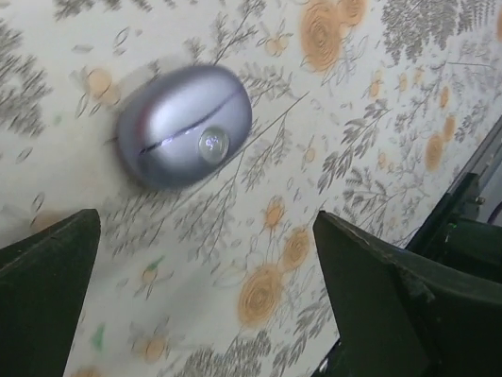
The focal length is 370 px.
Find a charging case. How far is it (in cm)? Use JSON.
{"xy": [185, 126], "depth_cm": 14.9}
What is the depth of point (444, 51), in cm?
35.8
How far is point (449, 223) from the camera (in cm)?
41.4
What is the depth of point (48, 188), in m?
0.15
